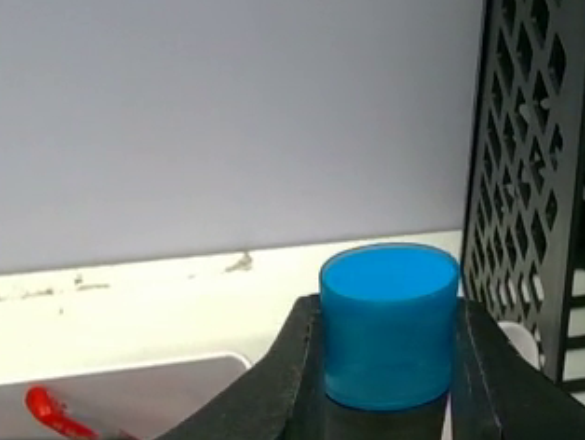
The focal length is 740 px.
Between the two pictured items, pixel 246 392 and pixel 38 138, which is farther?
pixel 38 138

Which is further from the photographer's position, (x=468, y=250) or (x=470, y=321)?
(x=468, y=250)

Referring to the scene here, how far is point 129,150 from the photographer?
363 mm

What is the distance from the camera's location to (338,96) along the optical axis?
0.33 meters

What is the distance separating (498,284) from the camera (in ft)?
1.01

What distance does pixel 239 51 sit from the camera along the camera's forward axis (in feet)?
1.02

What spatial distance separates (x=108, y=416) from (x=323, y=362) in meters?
0.17

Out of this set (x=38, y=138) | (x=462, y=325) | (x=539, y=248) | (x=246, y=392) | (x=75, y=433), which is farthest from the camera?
(x=38, y=138)

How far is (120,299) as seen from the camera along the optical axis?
1.428 feet

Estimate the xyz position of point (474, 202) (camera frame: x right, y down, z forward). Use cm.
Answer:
(8.6, -0.8, 33.8)

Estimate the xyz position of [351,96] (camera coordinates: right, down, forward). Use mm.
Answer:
(27, -56, 332)

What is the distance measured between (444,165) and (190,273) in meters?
0.16

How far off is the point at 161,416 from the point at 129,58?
0.14 m

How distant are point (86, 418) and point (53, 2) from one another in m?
0.15

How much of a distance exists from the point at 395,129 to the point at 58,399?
0.19m

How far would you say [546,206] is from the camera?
0.21 metres

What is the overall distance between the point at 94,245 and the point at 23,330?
0.199ft

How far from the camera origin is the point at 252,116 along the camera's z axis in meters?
0.34

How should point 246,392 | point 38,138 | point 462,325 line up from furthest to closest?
point 38,138 > point 462,325 > point 246,392

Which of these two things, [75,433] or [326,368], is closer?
[326,368]

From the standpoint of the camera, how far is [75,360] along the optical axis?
41.7 centimetres

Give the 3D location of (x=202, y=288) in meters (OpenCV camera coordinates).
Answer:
(-0.050, 0.039, 0.432)

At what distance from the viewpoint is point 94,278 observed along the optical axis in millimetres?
445
